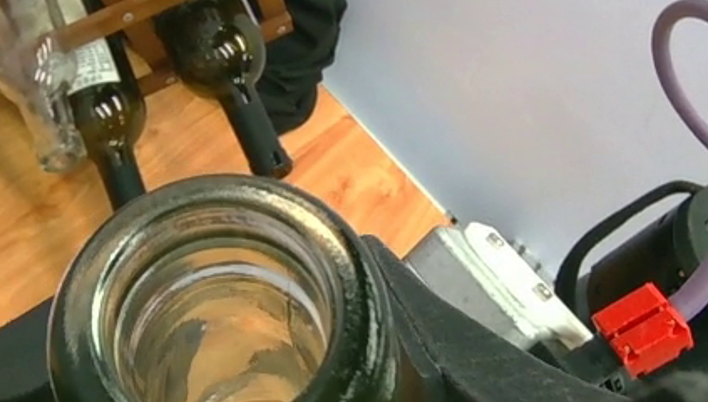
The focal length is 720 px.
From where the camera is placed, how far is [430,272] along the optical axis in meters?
0.206

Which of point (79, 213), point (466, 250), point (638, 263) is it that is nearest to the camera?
point (466, 250)

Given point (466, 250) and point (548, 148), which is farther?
point (548, 148)

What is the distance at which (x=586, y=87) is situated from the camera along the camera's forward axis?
33.23 inches

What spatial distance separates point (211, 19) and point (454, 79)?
0.435m

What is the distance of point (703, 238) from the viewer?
0.247m

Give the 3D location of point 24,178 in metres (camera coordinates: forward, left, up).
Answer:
(0.562, 0.269, 0.018)

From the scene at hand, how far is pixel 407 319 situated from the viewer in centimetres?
9.7

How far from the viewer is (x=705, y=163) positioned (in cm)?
83.5

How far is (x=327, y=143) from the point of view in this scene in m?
0.834

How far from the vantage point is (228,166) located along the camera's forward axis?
2.347 feet

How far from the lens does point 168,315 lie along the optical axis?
0.324 feet

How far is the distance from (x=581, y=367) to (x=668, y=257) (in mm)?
72

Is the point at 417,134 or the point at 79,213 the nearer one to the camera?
the point at 79,213

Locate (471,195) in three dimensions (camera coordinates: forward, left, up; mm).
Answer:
(976, -150, 9)

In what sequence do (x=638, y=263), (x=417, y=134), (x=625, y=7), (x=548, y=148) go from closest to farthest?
(x=638, y=263), (x=625, y=7), (x=548, y=148), (x=417, y=134)

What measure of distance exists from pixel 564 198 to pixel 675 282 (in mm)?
694

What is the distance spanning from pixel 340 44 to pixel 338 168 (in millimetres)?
206

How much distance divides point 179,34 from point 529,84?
47.5 centimetres

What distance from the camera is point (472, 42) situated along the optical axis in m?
0.870

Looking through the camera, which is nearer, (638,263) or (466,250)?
(466,250)

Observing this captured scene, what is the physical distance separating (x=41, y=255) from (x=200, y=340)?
0.487 meters

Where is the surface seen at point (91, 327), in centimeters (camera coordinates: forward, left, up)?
(8.5, 3.2, -1.5)
